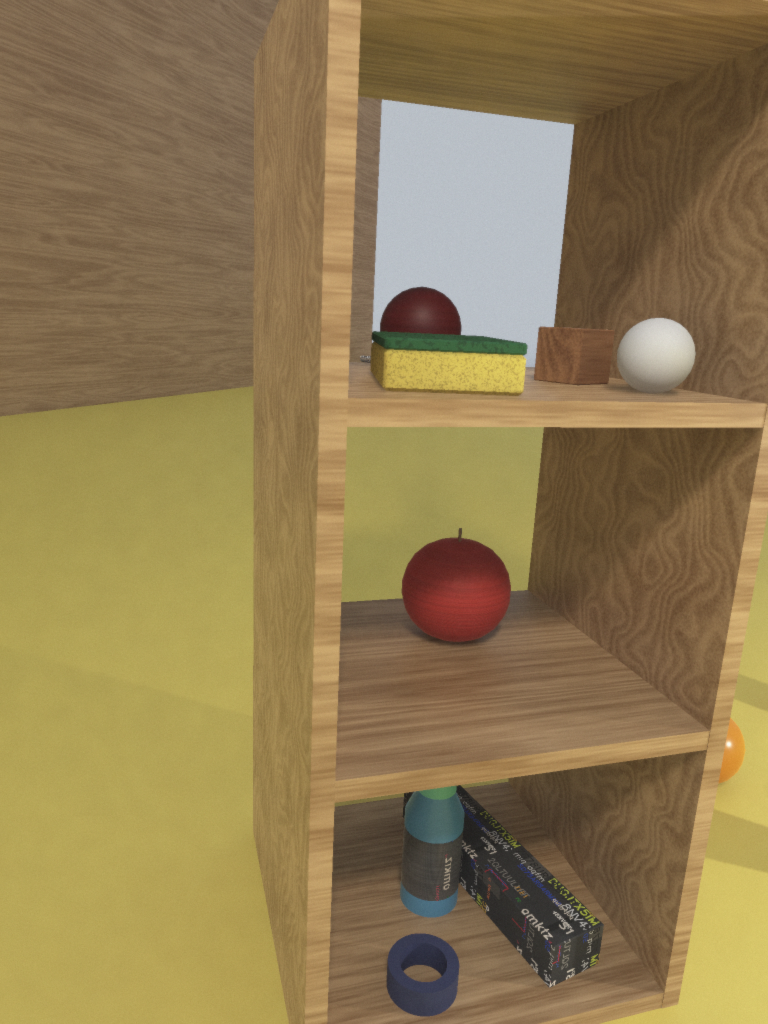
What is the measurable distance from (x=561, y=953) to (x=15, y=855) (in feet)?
1.467

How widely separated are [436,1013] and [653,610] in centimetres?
30.1

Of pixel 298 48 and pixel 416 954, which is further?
pixel 416 954

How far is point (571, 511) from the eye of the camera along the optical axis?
61.4cm

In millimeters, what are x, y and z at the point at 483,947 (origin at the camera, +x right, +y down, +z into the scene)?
(72, 316, 546)

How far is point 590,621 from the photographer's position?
591mm

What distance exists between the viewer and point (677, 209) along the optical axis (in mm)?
479

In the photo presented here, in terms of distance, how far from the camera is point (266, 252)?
0.488m

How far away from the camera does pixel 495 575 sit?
21.54 inches

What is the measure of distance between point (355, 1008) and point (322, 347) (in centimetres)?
42.9

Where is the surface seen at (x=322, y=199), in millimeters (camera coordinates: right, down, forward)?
(-26, -134, 324)

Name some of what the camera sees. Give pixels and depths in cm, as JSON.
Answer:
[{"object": "ball", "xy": [656, 355], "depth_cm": 41.7}]

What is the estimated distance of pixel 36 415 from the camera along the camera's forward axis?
2.969 meters

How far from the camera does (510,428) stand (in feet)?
10.571

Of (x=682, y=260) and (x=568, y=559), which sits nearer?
(x=682, y=260)

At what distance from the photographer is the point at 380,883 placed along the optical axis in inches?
23.74

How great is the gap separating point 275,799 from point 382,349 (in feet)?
1.056

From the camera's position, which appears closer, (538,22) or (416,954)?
(538,22)
